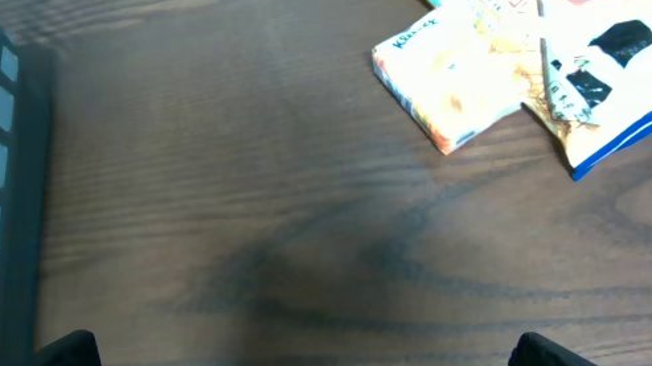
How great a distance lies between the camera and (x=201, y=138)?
272mm

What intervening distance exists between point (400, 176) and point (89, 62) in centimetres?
24.0

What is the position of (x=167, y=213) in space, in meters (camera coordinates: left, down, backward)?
(0.096, 0.018, -0.253)

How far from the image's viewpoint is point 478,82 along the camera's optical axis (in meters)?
0.235

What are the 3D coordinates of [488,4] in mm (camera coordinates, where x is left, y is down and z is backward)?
(-91, -100, -250)

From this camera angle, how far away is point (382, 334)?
0.701ft

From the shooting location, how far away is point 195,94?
0.286 meters

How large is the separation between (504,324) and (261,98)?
19.1cm

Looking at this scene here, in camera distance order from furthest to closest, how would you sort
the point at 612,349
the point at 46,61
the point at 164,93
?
1. the point at 46,61
2. the point at 164,93
3. the point at 612,349

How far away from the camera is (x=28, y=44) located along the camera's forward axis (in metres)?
0.324

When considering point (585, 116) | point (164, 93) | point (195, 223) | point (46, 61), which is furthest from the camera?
point (46, 61)

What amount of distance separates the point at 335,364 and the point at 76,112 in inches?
9.49

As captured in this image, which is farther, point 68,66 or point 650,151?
point 68,66

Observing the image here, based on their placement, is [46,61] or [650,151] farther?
[46,61]

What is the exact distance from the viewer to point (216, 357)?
0.712ft

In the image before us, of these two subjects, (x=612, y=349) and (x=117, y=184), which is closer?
(x=612, y=349)

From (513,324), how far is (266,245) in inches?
5.20

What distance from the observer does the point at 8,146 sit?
0.234 metres

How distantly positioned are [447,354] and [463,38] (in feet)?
0.553

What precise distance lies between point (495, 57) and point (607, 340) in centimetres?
15.1

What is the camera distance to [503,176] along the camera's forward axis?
0.789 ft

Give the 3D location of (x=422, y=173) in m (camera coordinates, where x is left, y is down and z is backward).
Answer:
(-0.054, -0.005, -0.246)

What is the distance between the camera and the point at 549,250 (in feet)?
0.729
